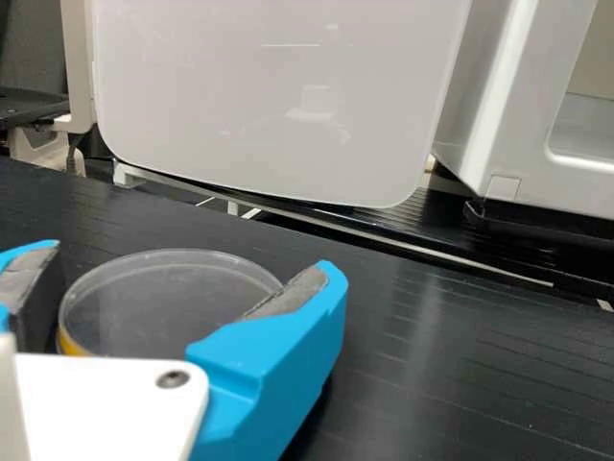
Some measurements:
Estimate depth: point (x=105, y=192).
approximately 316 millimetres
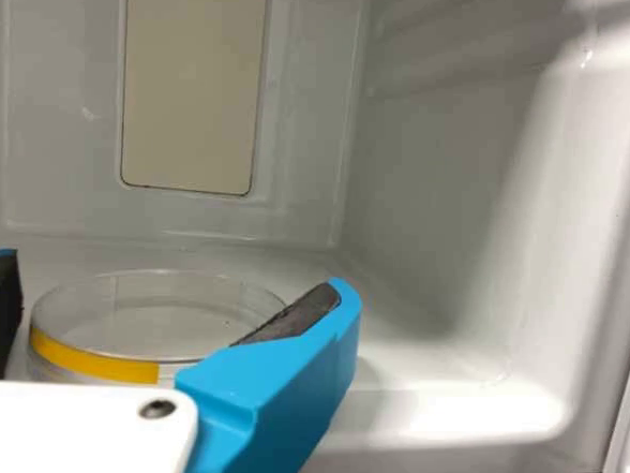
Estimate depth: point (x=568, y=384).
approximately 129 millimetres
